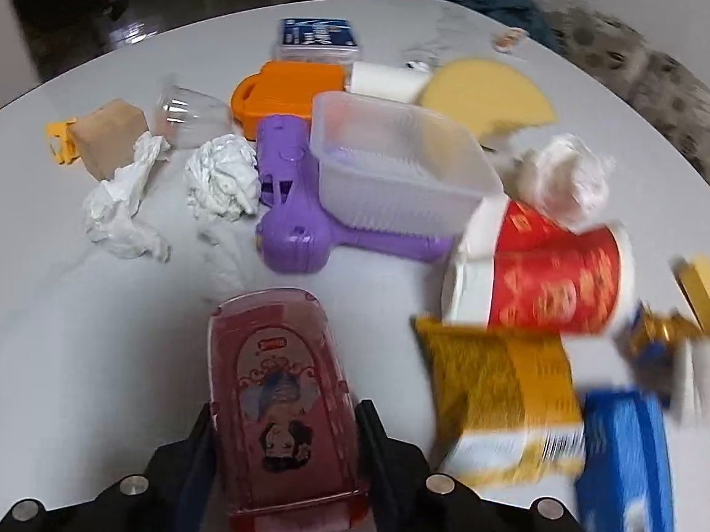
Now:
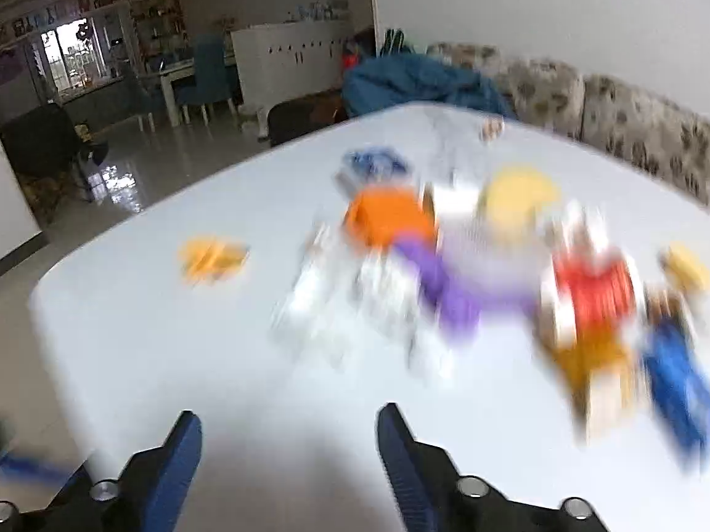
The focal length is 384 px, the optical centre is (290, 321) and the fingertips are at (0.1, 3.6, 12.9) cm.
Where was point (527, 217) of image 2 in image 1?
[489, 129]
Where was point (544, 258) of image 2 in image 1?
[488, 186]
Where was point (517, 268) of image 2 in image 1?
[429, 183]
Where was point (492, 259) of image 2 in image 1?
[396, 163]
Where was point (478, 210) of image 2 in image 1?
[415, 98]
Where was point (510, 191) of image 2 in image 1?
[471, 85]
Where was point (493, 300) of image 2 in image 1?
[373, 229]
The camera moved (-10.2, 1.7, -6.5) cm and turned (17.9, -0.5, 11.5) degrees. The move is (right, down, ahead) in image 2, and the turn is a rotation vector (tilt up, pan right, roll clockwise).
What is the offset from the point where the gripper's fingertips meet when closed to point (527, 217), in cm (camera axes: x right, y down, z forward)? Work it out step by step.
Same point in image 1: (489, 129)
Lens distortion: too large to triangulate
Depth ≈ 23.9 cm
Right of the camera ≈ 17.6 cm
Down from the camera ≈ -7.8 cm
Offset = (right, down, depth) − fingertips = (17.6, -7.8, 23.9) − (0.1, 3.6, 12.9) = (17.5, -11.4, 11.0) cm
If I closed now, would that point be between the fingertips? no
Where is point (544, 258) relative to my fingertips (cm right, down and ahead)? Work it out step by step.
Same point in image 1: (488, 186)
Lens distortion: too large to triangulate
Depth ≈ 24.0 cm
Right of the camera ≈ 19.1 cm
Down from the camera ≈ -4.8 cm
Offset = (right, down, depth) − fingertips = (19.1, -4.8, 24.0) − (0.1, 3.6, 12.9) = (19.0, -8.4, 11.1) cm
If I closed now, would that point be between the fingertips? no
